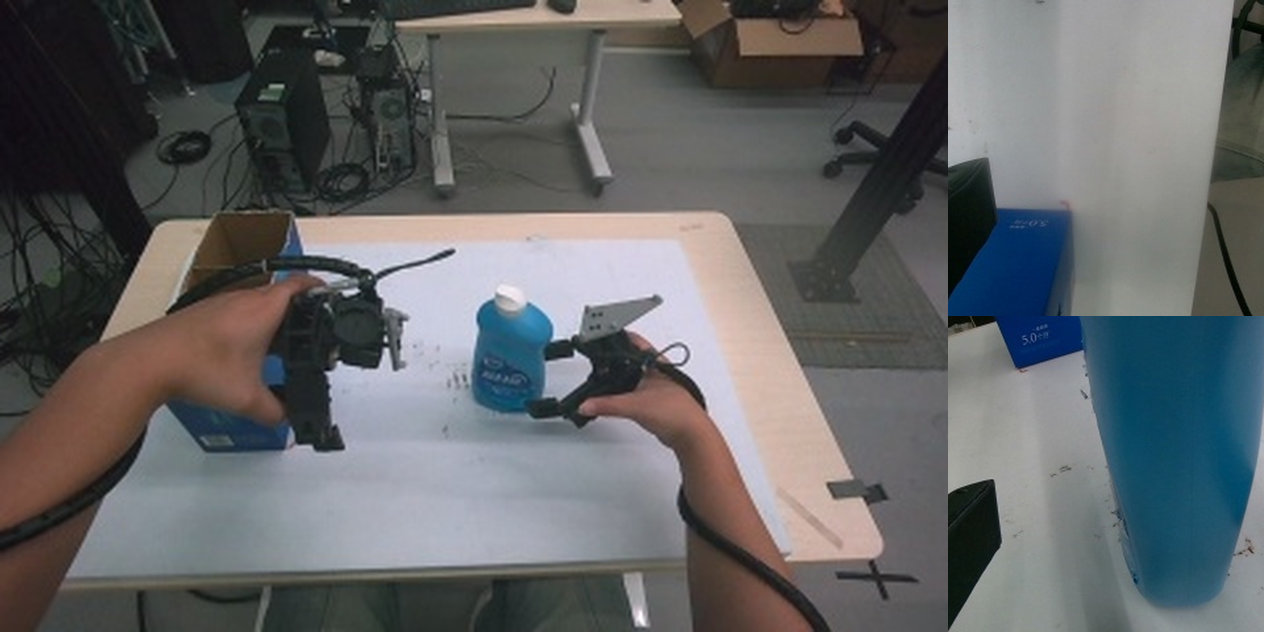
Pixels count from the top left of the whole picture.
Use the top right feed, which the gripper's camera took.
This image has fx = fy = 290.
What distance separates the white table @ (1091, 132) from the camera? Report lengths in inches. 10.6
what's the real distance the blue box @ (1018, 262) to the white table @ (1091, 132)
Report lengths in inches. 5.0
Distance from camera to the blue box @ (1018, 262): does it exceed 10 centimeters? yes
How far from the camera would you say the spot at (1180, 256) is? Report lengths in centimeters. 31.2
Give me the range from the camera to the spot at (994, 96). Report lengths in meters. 0.261
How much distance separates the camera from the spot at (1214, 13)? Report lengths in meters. 0.239
